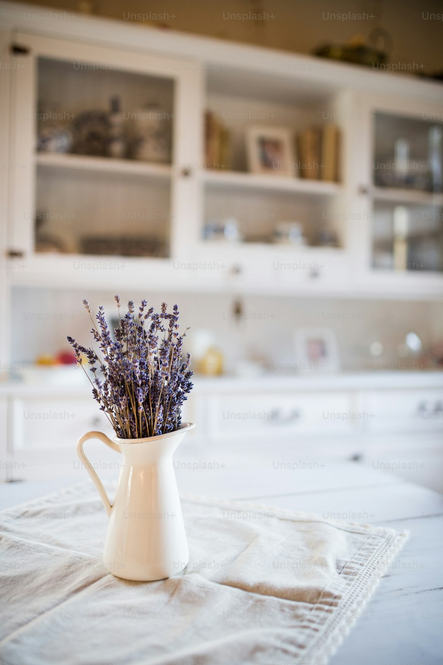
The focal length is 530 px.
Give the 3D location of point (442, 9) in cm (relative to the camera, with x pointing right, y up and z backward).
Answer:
(129, 188, -308)

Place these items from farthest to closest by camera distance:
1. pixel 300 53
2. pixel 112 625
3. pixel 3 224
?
pixel 300 53
pixel 3 224
pixel 112 625

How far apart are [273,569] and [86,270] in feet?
5.13

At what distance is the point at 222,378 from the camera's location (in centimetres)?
209

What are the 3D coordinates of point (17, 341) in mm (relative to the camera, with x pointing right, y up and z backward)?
(-873, -39, -2256)

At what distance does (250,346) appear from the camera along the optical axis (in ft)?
8.61

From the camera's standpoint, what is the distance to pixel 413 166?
8.32 ft

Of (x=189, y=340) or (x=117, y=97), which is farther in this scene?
(x=189, y=340)

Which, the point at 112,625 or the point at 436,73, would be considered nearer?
the point at 112,625

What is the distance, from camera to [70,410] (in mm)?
1853

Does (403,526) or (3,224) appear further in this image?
(3,224)

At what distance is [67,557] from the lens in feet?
2.24

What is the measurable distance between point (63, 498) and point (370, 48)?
243cm

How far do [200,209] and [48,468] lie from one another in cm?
114

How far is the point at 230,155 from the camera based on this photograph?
2.34 m

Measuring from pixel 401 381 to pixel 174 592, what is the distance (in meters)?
1.91

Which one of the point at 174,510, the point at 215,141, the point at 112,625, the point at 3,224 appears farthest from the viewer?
the point at 215,141

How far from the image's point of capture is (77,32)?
1.96 meters

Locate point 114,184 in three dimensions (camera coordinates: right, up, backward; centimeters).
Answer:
(-44, 61, -219)

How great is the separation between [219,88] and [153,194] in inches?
25.0

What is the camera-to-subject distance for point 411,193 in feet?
8.32

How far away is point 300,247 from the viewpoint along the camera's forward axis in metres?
2.34

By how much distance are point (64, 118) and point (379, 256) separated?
1482 millimetres
